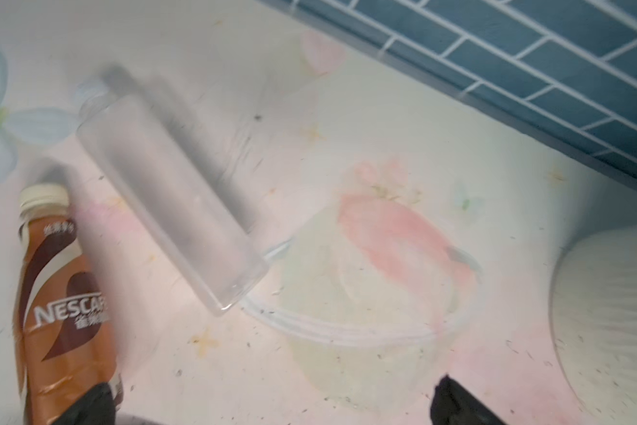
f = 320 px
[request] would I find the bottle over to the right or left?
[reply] left
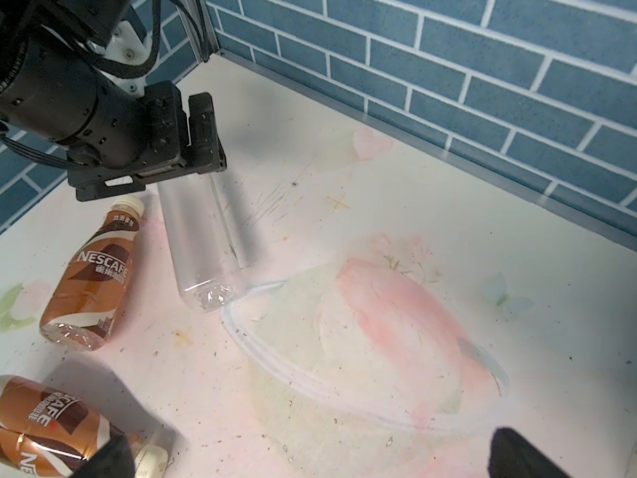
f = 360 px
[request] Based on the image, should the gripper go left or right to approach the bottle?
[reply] left
